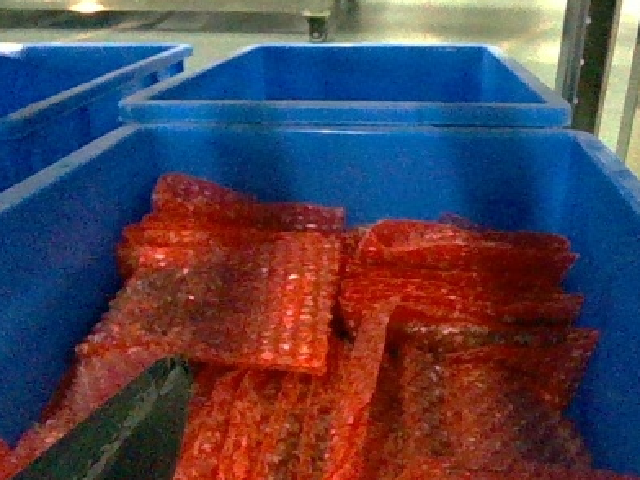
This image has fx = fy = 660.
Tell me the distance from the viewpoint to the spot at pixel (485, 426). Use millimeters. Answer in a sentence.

The estimated depth of the spot at pixel (485, 426) from the camera is 328 millimeters.

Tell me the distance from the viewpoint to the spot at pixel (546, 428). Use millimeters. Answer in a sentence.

The estimated depth of the spot at pixel (546, 428) from the camera is 340 millimeters.

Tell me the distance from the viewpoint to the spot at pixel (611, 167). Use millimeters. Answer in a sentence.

The estimated depth of the spot at pixel (611, 167) from the camera is 392 millimeters.

